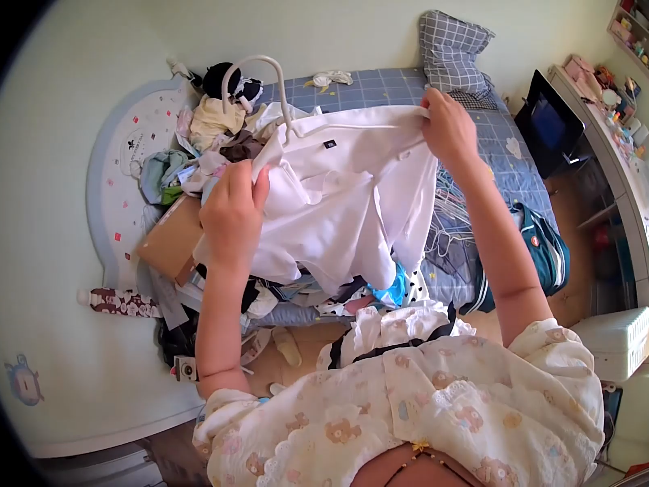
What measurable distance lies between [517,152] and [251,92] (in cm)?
168.2

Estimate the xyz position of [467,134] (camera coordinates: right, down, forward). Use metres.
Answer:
(0.185, -0.146, 0.269)

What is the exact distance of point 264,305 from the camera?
1.002m

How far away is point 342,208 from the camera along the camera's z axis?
0.438 metres

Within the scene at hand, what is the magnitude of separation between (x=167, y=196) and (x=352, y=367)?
1.173 metres

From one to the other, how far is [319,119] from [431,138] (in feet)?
0.498

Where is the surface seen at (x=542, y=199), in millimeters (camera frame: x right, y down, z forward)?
(1158, -242, 940)

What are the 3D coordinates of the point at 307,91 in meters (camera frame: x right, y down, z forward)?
(-0.133, -0.971, 1.387)

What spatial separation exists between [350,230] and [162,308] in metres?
1.015

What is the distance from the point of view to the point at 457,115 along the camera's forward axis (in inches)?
10.40

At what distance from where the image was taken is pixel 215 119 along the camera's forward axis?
49.43 inches

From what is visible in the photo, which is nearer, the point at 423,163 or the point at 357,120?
the point at 357,120

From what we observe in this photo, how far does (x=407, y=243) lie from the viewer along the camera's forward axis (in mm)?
736

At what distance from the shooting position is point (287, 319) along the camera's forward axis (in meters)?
1.029

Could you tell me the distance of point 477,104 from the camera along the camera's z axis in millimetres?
1157

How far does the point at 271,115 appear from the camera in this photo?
127.6cm

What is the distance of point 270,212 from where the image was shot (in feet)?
1.053

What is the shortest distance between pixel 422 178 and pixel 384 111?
197mm

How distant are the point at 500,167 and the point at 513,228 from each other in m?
1.056
